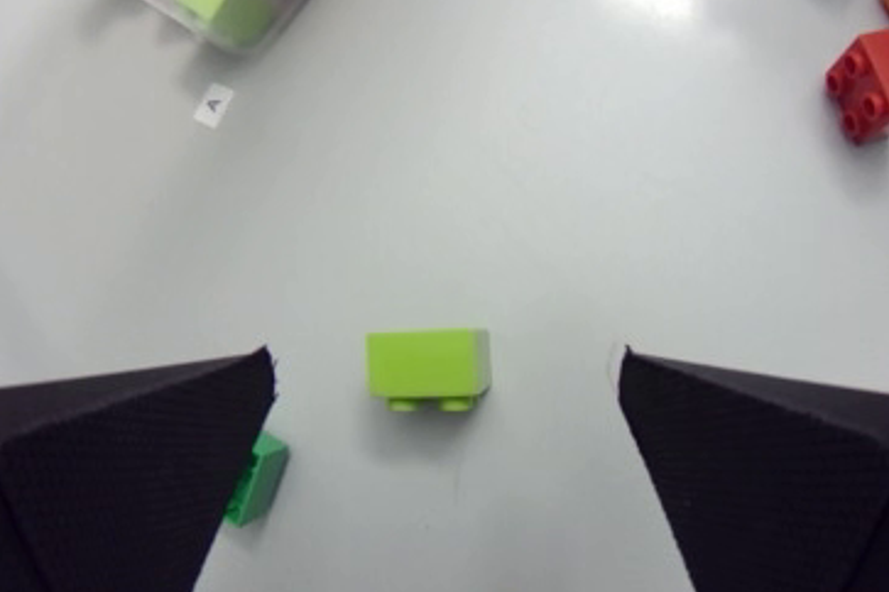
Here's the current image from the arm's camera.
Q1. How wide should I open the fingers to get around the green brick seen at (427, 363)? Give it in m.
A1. Something like 0.019 m.

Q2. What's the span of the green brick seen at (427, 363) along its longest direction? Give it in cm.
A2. Around 3.4 cm long.

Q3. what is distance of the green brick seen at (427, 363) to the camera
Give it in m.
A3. Close to 0.151 m.

